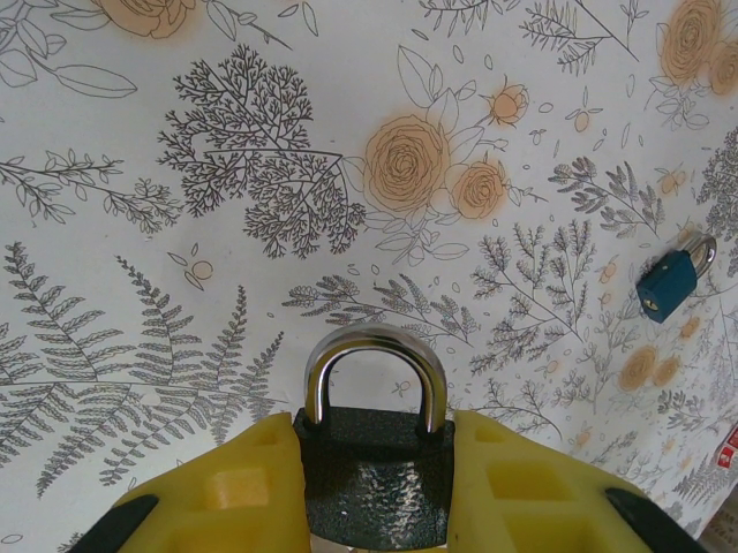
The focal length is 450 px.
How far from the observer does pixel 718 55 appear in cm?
24.3

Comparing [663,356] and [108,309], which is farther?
[663,356]

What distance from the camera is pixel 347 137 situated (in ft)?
0.564

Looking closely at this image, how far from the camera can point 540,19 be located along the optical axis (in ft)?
0.616

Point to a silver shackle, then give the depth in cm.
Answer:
(434,386), 8.3 cm

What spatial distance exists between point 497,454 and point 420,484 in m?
0.015

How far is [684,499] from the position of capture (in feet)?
1.566

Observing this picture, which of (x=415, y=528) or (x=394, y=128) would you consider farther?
(x=394, y=128)

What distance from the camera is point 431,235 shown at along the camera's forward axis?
0.675 feet

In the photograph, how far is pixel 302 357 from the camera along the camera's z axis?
0.658 ft

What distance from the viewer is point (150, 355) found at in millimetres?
171

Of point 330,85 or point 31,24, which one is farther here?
point 330,85

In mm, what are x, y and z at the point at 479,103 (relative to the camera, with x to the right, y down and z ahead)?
(45, -74, 190)

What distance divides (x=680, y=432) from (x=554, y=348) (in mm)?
236

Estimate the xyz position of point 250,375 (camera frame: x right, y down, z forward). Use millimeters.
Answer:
(-52, 42, 192)

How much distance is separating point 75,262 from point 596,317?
0.917ft

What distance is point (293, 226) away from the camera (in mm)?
176

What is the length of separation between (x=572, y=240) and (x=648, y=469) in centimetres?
29.3
